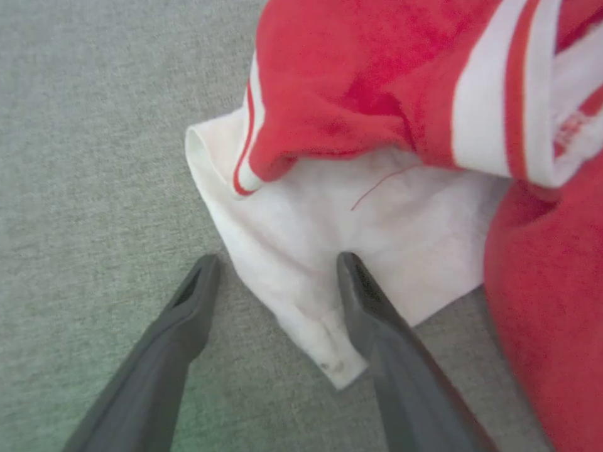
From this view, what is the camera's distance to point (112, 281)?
0.094 m

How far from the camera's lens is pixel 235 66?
4.83 inches

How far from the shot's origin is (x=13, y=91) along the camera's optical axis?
0.116 meters

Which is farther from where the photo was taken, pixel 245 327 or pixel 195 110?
pixel 195 110

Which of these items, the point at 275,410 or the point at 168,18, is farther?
the point at 168,18

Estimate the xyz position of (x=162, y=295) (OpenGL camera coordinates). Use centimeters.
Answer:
(-4.2, -2.1, -9.2)

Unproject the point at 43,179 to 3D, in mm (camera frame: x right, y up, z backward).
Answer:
(-91, 16, -103)

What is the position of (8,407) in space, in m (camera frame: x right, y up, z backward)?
(-0.084, -0.052, -0.082)

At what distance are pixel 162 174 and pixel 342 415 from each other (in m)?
0.094

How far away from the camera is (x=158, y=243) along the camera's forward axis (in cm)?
9.8

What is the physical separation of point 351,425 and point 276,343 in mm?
30

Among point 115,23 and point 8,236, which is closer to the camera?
point 8,236

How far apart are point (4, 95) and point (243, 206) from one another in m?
0.113

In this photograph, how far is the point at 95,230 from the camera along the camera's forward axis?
3.87 inches

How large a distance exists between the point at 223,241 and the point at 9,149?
0.297 feet

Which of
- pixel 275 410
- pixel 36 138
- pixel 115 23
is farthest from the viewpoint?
pixel 115 23

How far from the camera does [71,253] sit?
0.314 feet

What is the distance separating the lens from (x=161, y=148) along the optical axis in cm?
10.9

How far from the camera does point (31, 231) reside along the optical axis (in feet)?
0.320

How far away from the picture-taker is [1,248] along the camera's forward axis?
0.095 metres

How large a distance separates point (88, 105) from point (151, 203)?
0.052m

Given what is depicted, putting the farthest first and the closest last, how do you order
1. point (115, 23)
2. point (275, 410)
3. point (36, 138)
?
point (115, 23) > point (36, 138) > point (275, 410)

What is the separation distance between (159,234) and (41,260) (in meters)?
0.039
